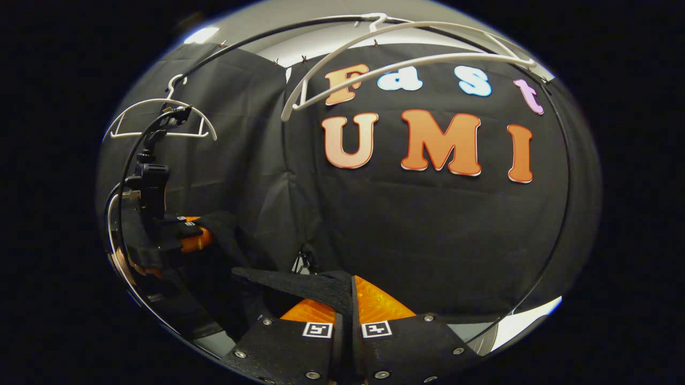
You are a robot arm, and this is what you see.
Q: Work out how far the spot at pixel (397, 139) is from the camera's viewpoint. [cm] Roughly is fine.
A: 73 centimeters
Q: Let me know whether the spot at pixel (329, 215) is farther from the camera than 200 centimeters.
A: no
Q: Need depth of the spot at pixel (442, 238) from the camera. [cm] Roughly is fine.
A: 70 centimeters
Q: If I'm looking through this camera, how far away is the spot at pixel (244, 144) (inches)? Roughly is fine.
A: 36 inches
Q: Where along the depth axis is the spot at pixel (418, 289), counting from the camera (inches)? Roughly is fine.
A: 32 inches
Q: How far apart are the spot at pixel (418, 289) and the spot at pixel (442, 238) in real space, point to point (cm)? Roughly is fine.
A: 41 centimeters
